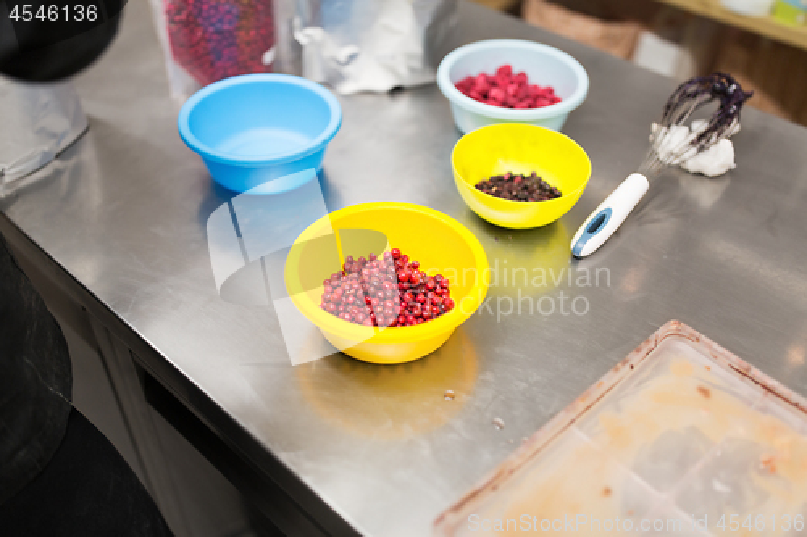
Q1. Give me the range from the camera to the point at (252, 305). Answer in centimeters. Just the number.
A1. 84

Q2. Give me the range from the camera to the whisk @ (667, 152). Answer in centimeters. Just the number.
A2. 98

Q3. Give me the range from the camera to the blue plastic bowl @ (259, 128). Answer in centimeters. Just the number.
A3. 102

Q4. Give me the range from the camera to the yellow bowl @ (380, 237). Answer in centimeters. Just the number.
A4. 88

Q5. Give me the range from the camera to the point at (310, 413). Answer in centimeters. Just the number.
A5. 76

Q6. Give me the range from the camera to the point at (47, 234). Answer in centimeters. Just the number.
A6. 91

